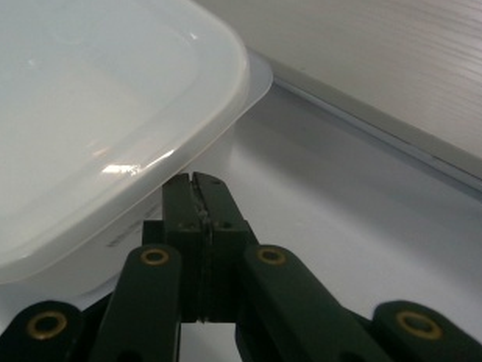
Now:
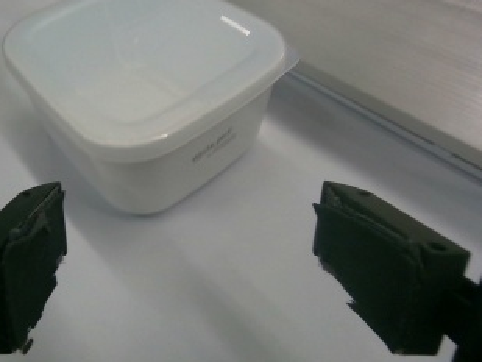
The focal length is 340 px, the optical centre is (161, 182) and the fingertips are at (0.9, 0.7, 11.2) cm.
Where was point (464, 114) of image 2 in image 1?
[447, 98]
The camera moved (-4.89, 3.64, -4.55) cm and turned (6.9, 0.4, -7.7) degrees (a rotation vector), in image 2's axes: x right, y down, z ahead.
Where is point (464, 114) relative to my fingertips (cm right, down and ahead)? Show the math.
Match in image 1: (447, 98)
Lens distortion: small
Corrected for the turn = (447, 98) rotated by (-6.9, -0.4, 7.7) degrees = (444, 178)
Disparity in y = 178 - 114 = 64 px
Pixels from centre = 178 - 182 = -4 px
Depth = (focal length * move down - pixels from centre * move ahead) / disparity = (340 * 3.64 - (-4) * (-4.55)) / 64 = (1237.6 - 18.2) / 64 = 1219.4 / 64 = 19.1 cm
Right of the camera ≈ 17.2 cm
Down from the camera ≈ -3.8 cm
Offset = (right, down, depth) - fingertips = (17.2, -3.8, 19.1) - (0.9, 0.7, 11.2) = (16.3, -4.5, 7.9) cm
Between the fingers? no
